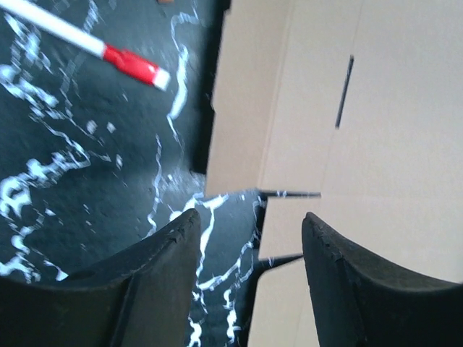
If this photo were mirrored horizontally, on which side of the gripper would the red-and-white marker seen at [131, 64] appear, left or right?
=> right
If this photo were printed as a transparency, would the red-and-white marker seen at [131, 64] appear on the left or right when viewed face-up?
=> left
